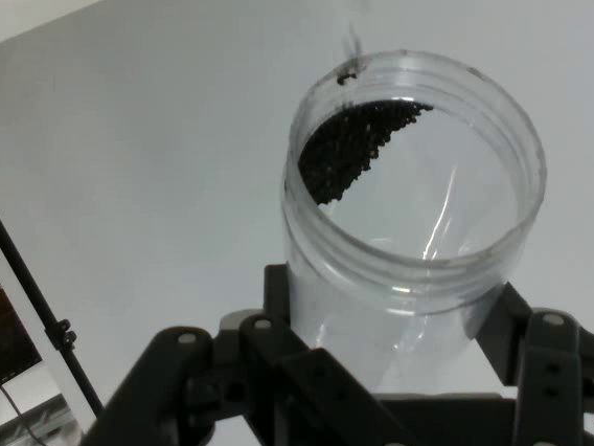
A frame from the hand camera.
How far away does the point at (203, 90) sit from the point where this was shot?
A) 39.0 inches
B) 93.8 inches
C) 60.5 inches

A

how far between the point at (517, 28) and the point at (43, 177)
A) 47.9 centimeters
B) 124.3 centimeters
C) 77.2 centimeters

C

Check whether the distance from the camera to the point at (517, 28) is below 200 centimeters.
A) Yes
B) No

A

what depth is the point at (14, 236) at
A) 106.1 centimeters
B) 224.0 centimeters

A

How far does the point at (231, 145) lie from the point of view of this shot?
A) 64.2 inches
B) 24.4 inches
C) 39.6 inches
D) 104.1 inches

C

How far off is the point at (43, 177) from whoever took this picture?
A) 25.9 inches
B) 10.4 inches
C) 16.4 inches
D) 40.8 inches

D

